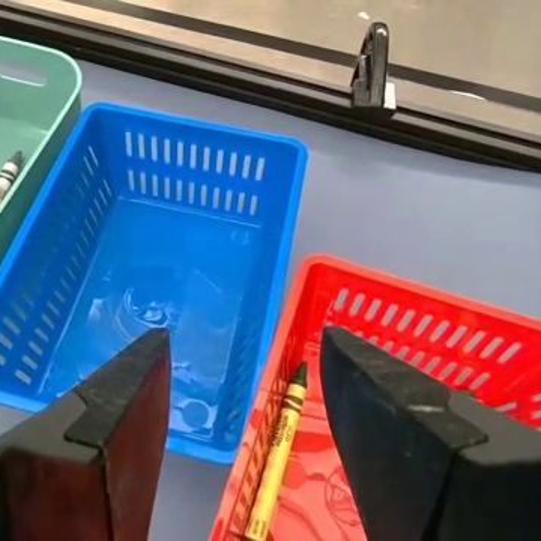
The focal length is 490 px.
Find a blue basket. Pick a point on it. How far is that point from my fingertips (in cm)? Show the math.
Where the fingertips would meet: pixel (252, 352), depth ≈ 10.9 cm
Blue basket: pixel (151, 247), depth ≈ 26.8 cm
Ahead = object depth - fingertip depth = 26.8 - 10.9 = 15.9 cm
Right of the fingertips ≈ -4.0 cm
Down from the fingertips ≈ -3.1 cm
Total distance = √(ahead² + right² + down²) = √(15.9² + (-4.0)² + (-3.1)²) = 16.7 cm
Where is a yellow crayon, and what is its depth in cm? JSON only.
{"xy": [263, 504], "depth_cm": 19.7}
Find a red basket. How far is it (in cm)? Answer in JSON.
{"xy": [498, 353], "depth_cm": 20.2}
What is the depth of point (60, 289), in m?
0.238
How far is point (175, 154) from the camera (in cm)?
25.4
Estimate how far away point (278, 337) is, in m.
0.184
